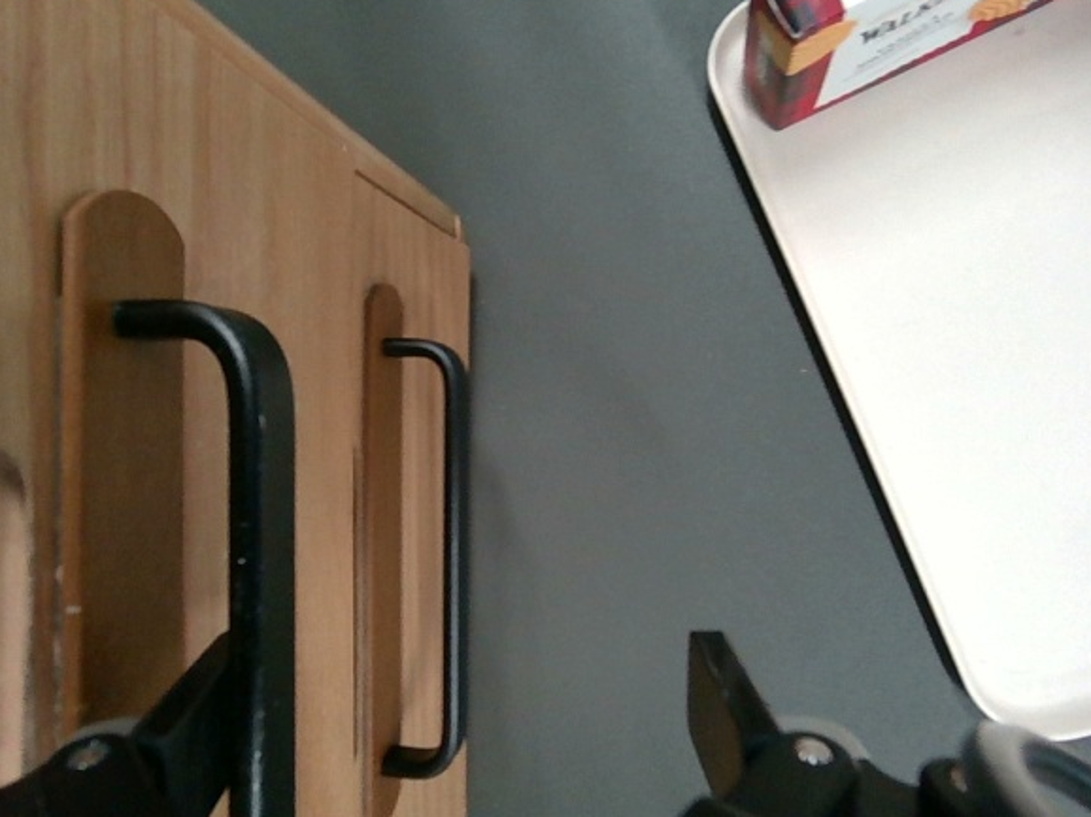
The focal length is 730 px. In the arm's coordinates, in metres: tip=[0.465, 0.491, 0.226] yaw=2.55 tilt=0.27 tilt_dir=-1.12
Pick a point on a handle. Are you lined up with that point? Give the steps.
Handle: at (418, 763)
Spot straight below the gripper: (604, 494)
Gap right in the image ≈ -0.057 m
Gap up in the image ≈ -0.085 m
Image right, in the arm's axes = (cos(yaw), sin(yaw)) = (cos(2.55), sin(2.55)) = (-0.830, 0.558)
Image up, in the arm's axes = (-sin(yaw), cos(yaw)) = (-0.558, -0.830)
Move = gap right × image right + gap up × image up = -0.057 × (-0.830, 0.558) + (-0.085) × (-0.558, -0.830) = (0.095, 0.039) m
Goal = tip + move = (0.465, 0.491) + (0.095, 0.039) = (0.560, 0.530) m
Length of the move = √(0.095² + 0.039²) = 0.103 m
Lined up (within 0.02 m)? 0.103 ≥ 0.02, so no
